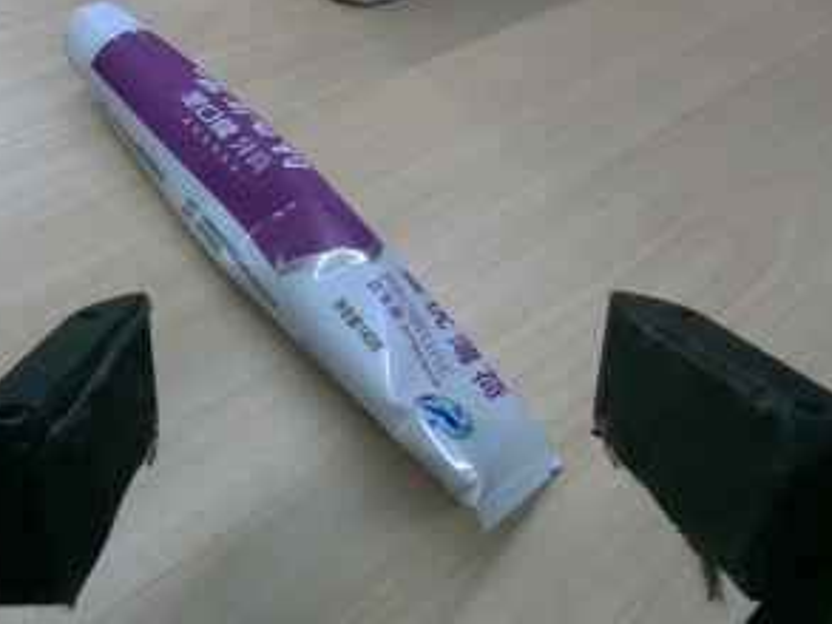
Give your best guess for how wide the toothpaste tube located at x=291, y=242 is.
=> 33 millimetres
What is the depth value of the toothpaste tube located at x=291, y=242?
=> 154 millimetres
